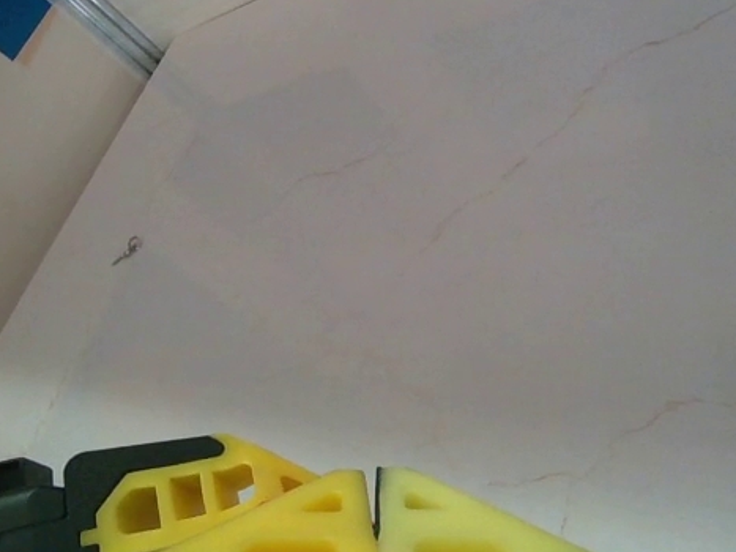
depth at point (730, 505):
8.5 in.
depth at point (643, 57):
13.5 in.
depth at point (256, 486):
6.5 in.
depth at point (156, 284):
21.0 in.
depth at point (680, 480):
9.0 in.
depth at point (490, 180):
14.3 in.
